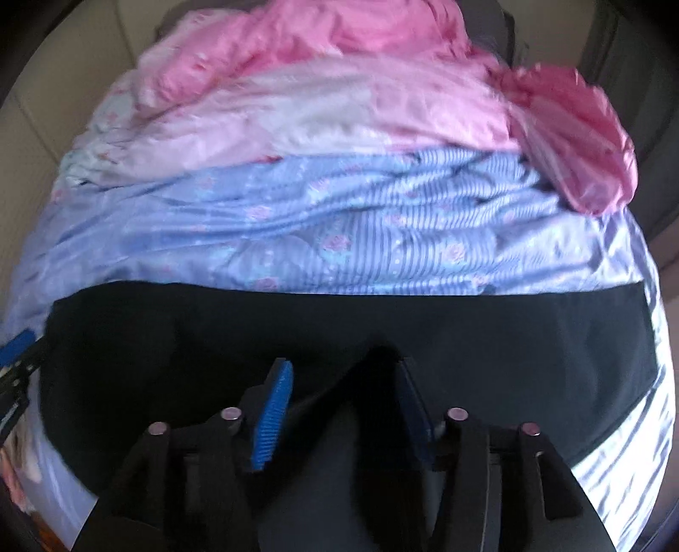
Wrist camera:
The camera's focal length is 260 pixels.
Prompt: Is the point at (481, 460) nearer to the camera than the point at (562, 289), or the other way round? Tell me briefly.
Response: Looks like the point at (481, 460).

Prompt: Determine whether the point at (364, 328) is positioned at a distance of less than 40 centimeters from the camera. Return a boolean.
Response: true

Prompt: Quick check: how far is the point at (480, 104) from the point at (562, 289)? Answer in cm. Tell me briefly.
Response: 25.8 centimeters

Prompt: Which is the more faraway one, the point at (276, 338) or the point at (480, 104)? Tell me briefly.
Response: That's the point at (480, 104).

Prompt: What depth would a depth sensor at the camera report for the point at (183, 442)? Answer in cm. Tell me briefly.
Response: It's about 6.3 centimeters away.

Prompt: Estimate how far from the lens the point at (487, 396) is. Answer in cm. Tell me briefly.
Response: That's 18.2 centimeters.

